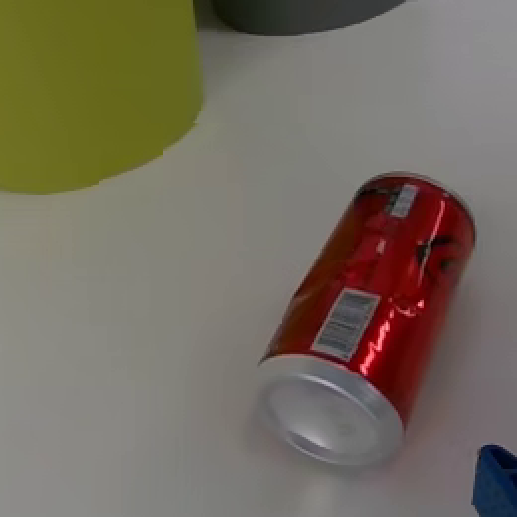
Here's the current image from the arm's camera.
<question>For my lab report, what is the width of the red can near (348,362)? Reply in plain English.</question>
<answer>A grasp on the red can near (348,362) requires a jaw opening of about 2.0 in.</answer>
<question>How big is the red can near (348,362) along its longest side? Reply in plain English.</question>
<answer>The real-world length of the red can near (348,362) comes to approximately 4.4 in.</answer>
